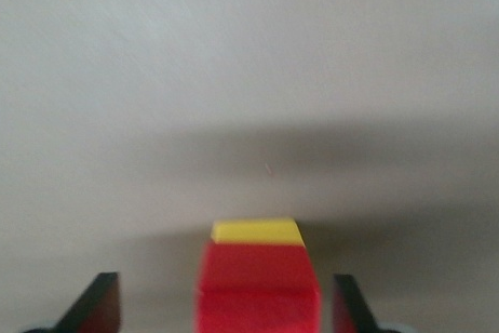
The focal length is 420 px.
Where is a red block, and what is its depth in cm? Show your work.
Pixel: (257, 293)
Endpoints: (197, 314), (319, 314)
Size in pixels = 319 - 197 = 122 px
Actual size: about 5.2 cm
Depth = focal length * actual size / size in pixels = 420 * 5.2 / 122 = 17.9 cm
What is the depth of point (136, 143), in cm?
25.3
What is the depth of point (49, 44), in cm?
24.5
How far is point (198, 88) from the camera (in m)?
0.25
